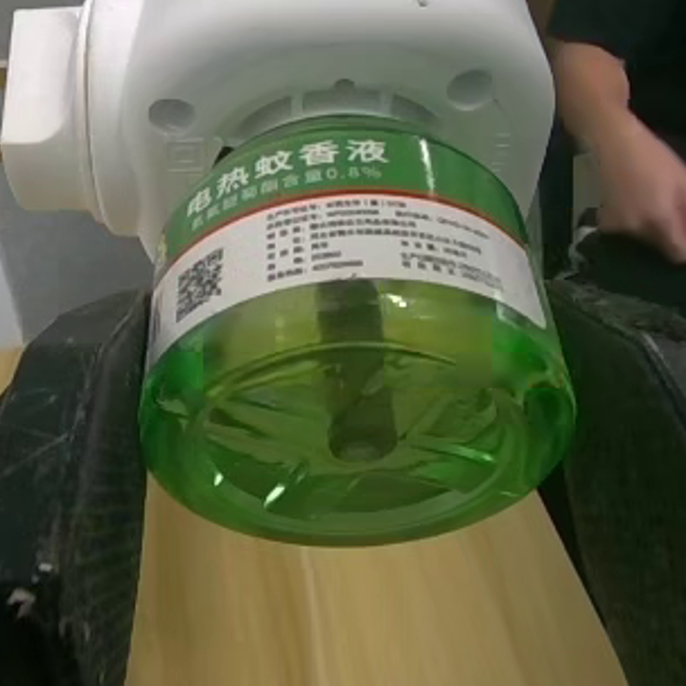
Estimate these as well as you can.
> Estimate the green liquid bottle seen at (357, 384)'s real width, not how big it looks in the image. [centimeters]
3.5 centimeters
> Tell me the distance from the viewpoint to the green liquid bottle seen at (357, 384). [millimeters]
74 millimeters
